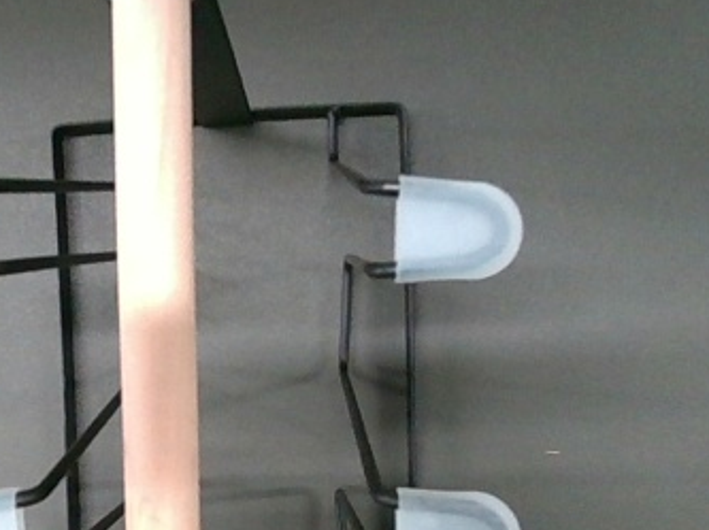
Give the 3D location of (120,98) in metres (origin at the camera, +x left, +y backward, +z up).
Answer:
(0.040, -0.138, 0.028)

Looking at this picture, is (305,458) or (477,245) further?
(305,458)

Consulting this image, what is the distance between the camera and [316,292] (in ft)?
1.028

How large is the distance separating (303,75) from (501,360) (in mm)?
130

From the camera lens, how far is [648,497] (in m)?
0.321

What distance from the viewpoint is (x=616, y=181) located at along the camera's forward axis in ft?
1.057

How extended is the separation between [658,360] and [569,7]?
13.4cm

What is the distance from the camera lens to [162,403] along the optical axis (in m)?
0.136

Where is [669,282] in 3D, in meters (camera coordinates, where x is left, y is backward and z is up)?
(-0.115, -0.323, -0.007)

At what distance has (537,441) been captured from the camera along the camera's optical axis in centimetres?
31.8

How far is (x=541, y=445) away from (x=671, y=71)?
0.145 meters

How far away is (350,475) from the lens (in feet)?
1.027

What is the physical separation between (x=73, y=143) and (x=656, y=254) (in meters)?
0.222

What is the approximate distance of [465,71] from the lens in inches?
12.55

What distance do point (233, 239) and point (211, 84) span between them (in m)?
0.075

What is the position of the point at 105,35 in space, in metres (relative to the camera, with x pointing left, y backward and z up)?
(0.095, -0.309, 0.087)

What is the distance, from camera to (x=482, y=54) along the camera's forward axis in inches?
12.58

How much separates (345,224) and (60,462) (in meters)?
0.136

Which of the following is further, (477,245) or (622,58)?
(622,58)

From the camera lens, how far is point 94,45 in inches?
12.14

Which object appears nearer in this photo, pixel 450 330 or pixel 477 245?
pixel 477 245
